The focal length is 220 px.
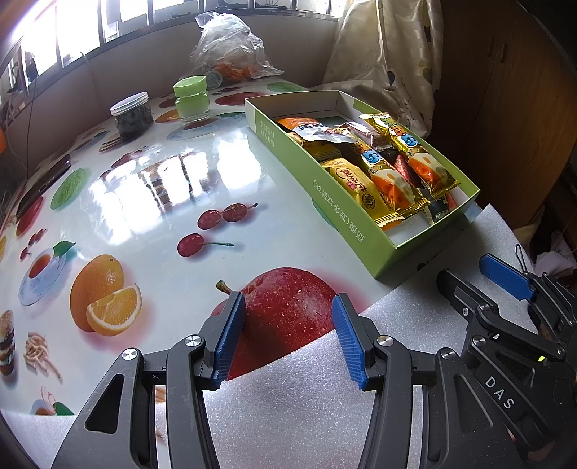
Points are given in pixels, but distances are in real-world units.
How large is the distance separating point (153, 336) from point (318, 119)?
0.30m

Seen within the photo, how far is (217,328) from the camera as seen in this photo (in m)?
0.08

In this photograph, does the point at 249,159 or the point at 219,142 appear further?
the point at 219,142

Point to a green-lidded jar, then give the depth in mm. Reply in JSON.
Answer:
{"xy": [191, 99], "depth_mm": 254}

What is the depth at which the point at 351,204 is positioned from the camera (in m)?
0.13

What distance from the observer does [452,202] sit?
0.16m

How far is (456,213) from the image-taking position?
142 mm

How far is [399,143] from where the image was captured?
0.18 metres

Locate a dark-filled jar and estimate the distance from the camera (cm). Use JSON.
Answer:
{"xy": [132, 115], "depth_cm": 24.6}

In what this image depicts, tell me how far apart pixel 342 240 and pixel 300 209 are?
0.137 ft

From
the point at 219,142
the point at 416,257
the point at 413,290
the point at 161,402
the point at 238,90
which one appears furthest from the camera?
the point at 238,90

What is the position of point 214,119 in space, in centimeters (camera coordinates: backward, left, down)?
(-27.7, 10.5, -18.0)

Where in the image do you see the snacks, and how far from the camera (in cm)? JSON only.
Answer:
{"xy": [382, 173], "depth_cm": 16.7}

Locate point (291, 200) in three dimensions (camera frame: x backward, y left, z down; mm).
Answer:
(-177, -4, -34)

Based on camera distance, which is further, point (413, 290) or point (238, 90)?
point (238, 90)

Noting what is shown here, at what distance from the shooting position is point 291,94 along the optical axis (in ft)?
0.81

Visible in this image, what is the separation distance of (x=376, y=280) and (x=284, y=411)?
9.8cm

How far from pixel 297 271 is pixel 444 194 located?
14.5 cm

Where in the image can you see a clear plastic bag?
[227,47]

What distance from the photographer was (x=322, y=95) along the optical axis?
0.27 metres

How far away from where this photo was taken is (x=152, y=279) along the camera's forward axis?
13.1 cm
